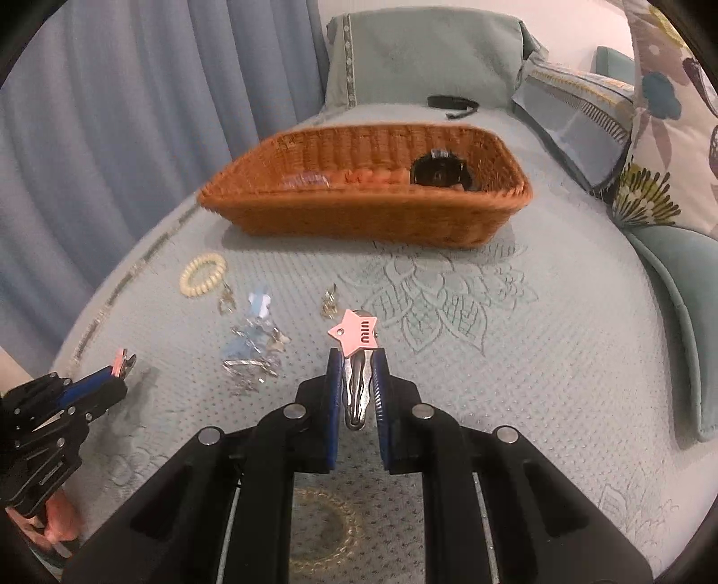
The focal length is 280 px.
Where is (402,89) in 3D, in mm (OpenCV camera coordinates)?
(169, -760, 824)

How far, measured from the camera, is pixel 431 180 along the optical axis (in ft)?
0.773

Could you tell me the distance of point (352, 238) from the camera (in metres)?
0.235

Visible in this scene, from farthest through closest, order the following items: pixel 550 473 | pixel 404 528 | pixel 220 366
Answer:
1. pixel 220 366
2. pixel 404 528
3. pixel 550 473

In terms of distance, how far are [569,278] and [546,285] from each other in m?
0.031

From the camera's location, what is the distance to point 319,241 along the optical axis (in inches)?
9.63

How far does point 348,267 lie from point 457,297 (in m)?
0.086

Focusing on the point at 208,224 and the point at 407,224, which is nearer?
the point at 407,224

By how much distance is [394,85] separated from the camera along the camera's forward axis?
0.825 m

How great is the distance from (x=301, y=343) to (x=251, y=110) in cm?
82.3

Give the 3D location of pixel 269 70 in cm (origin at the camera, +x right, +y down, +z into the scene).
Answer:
(-27.7, -69.4, 62.9)

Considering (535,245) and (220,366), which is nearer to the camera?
(220,366)

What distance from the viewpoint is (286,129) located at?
80.5 centimetres

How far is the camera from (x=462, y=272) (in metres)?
0.197

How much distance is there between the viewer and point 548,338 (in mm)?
150

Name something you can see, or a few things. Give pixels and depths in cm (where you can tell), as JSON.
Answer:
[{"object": "wicker basket", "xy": [359, 215], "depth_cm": 19.8}, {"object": "cream coil hair tie", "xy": [203, 274]}, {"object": "bed", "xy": [560, 351], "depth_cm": 14.2}]

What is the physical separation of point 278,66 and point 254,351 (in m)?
0.919

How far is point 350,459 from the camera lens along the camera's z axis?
12.1cm
